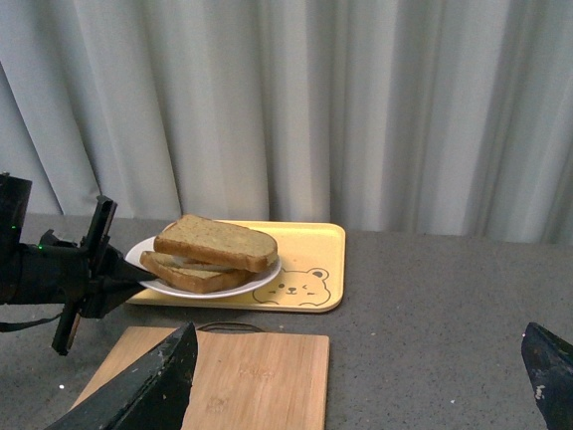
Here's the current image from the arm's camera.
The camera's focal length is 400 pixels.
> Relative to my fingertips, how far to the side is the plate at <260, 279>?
8.7 centimetres left
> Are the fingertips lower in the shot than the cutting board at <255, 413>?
no
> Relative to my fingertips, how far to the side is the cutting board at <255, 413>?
6.7 centimetres left
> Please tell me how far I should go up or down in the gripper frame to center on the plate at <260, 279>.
23.3 centimetres down
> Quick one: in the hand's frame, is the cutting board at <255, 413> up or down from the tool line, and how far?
24.8 centimetres down
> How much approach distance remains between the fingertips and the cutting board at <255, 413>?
16.1 centimetres
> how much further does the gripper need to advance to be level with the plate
35.4 centimetres
